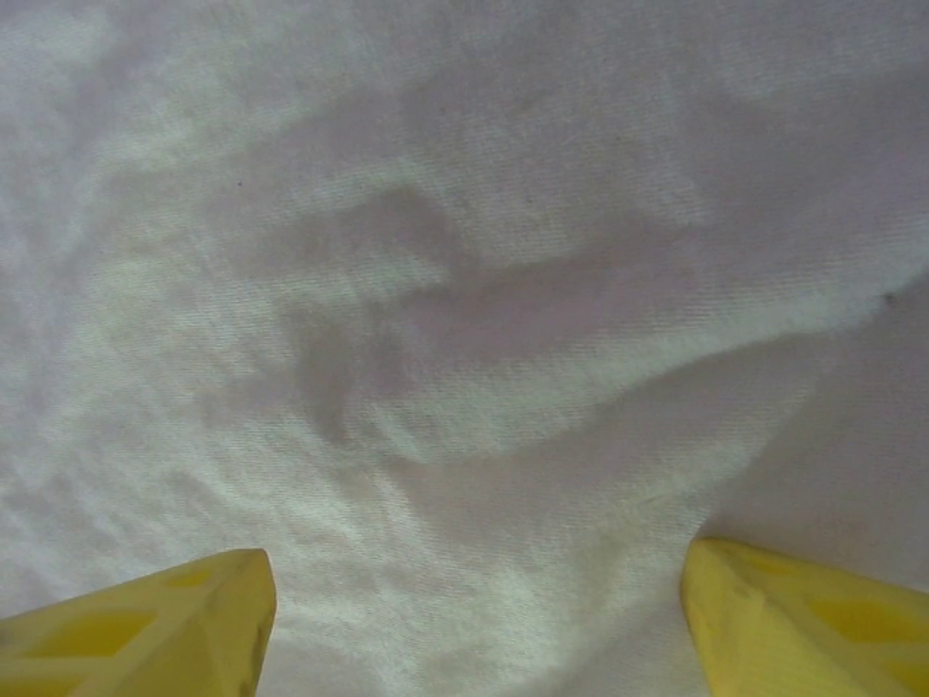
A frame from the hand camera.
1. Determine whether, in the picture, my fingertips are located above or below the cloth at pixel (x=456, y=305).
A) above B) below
B
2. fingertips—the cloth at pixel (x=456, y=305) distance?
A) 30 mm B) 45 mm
B
